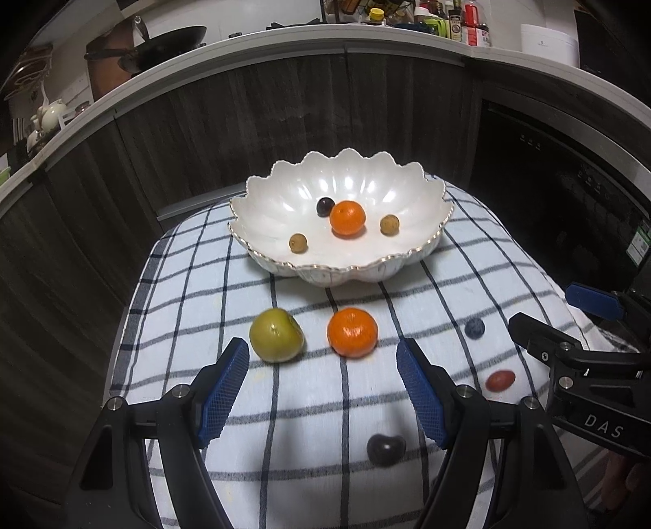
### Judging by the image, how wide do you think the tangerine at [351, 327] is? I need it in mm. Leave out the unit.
43

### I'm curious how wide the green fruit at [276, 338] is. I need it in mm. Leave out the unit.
44

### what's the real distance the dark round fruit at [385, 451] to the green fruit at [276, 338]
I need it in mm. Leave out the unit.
123

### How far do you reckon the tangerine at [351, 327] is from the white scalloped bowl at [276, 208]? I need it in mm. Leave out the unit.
239

